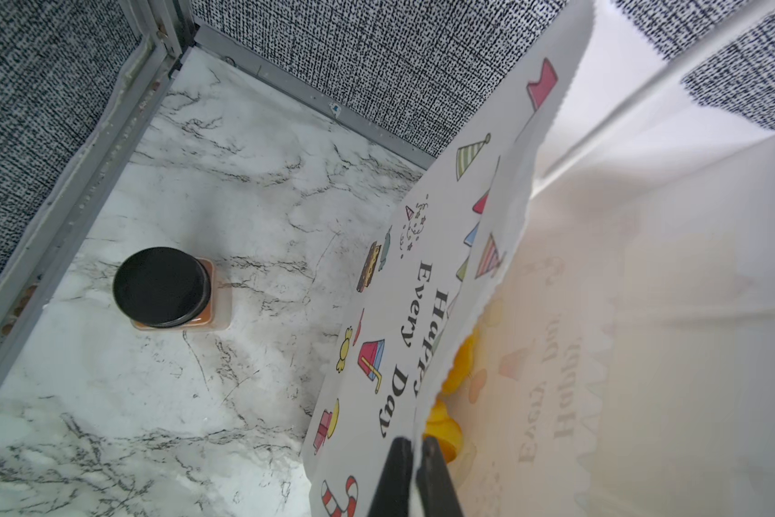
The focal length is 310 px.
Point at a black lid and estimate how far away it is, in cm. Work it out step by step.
Position in the image: (161, 279)
Edge pixels: (161, 247), (161, 327)
Size in the image = 327 - 247 = 80 px
Real size ≈ 4.2 cm
Distance from the camera = focal length * real size / size in the image = 310 * 4.2 / 80 = 16.3 cm
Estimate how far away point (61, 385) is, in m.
0.223
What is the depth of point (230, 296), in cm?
26.2
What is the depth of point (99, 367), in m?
0.232
